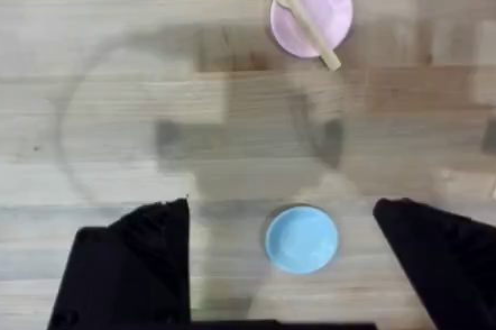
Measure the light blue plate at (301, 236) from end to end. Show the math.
True span ≈ 7.9 cm
Opposite edges: (265, 240), (337, 240)
Apparent span = 337 − 265 = 72 px
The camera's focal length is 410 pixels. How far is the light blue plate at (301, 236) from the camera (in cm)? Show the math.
Distance = focal length × true span / apparent span = 410 × 7.9 / 72 = 45.0 cm
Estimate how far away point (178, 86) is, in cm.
42.4
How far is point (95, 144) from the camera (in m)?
0.439
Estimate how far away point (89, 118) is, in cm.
43.2
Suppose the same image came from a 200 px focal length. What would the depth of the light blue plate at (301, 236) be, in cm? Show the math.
Distance = focal length × true span / apparent span = 200 × 7.9 / 72 = 21.9 cm
